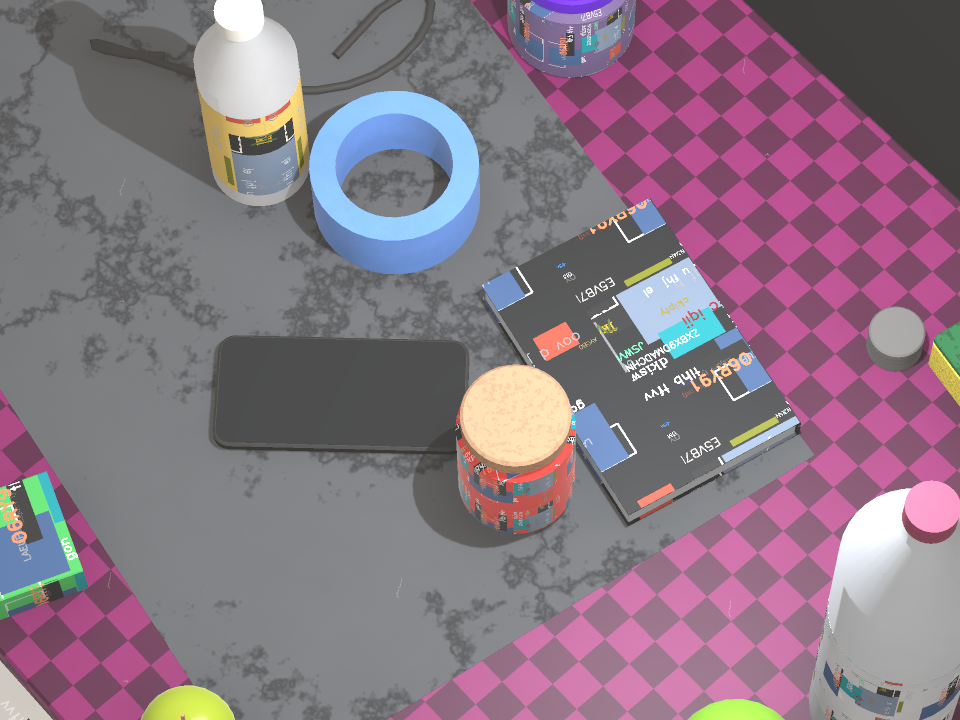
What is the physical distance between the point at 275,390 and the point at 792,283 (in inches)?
13.46

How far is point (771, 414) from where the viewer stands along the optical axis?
2216mm

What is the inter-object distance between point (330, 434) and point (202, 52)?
0.25 meters

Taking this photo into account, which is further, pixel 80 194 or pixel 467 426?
pixel 80 194

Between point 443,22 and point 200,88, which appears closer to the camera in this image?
point 200,88

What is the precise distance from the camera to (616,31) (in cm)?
230.5

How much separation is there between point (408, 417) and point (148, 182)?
246 millimetres

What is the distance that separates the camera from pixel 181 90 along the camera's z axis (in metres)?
2.34

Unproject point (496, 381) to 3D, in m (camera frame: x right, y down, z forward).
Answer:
(0.010, 0.013, 2.131)

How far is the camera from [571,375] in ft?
7.32

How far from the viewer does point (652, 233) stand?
89.45 inches

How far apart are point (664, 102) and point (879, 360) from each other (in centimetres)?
23.6

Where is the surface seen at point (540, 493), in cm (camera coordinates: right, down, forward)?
(3.7, 8.2, 214.8)

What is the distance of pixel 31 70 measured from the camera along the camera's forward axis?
235.2 cm

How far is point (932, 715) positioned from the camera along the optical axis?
205.9 centimetres

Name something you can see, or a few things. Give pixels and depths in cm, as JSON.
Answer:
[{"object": "jar", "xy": [516, 449], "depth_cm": 211.2}]

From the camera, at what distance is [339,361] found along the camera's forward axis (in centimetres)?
224.8
